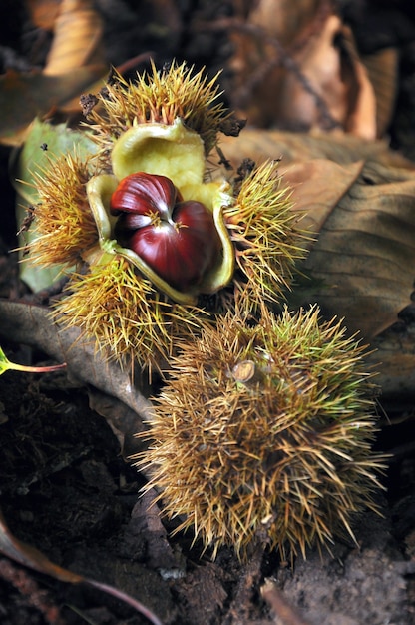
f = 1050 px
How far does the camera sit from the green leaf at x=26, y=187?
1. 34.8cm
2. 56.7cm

1. 34.8cm

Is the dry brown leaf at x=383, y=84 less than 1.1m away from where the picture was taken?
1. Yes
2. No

1. Yes

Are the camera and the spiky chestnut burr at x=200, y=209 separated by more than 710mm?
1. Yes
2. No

2. No

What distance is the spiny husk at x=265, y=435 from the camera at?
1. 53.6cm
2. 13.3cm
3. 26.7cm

3. 26.7cm

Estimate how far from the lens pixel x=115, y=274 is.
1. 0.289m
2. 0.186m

1. 0.289m

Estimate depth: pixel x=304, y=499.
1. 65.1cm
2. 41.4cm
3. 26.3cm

3. 26.3cm

